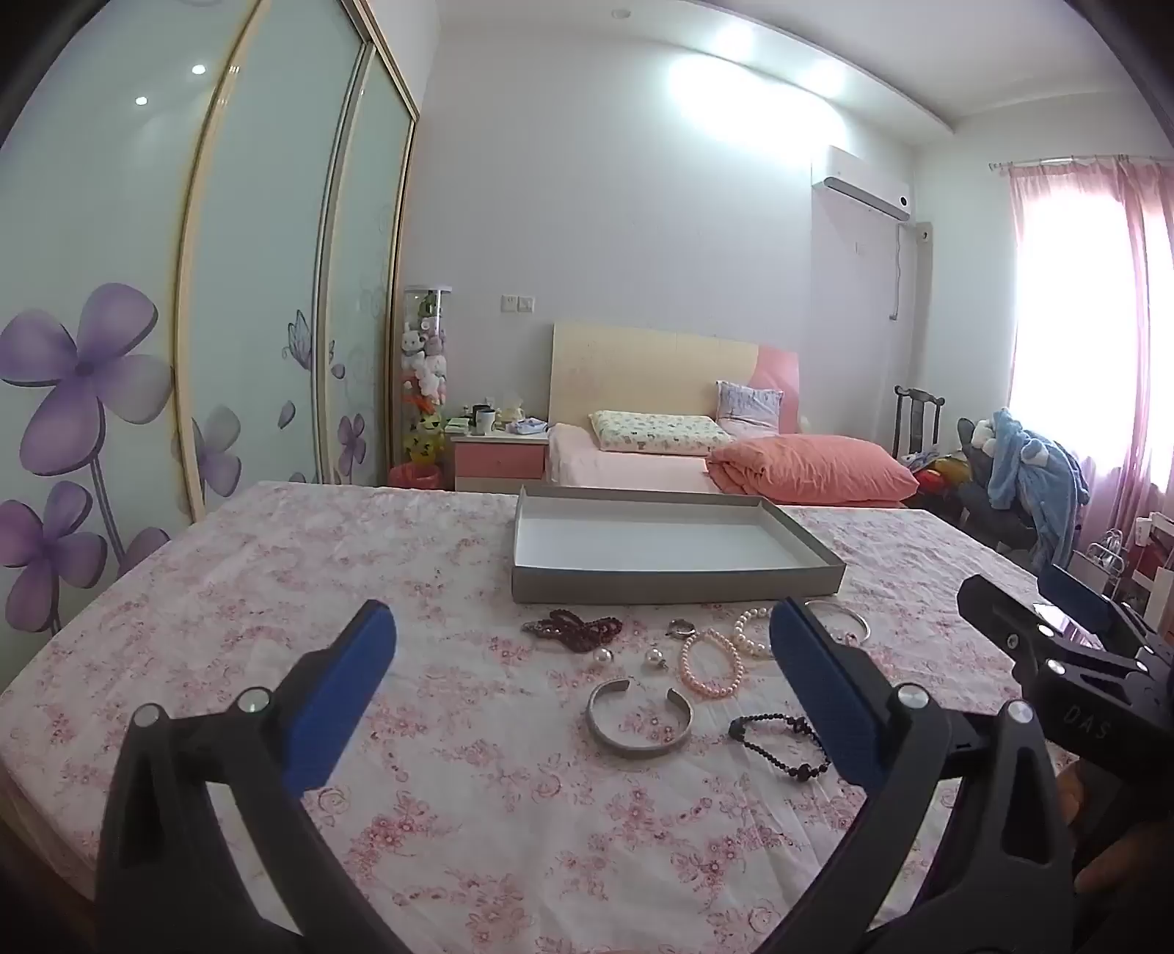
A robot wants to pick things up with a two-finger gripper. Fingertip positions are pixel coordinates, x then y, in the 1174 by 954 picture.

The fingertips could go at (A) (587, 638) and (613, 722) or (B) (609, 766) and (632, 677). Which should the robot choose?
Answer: B

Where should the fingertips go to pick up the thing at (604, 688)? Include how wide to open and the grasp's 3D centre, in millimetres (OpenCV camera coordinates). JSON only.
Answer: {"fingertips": [[569, 705], [707, 732]], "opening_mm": 88, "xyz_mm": [32, 149, 248]}

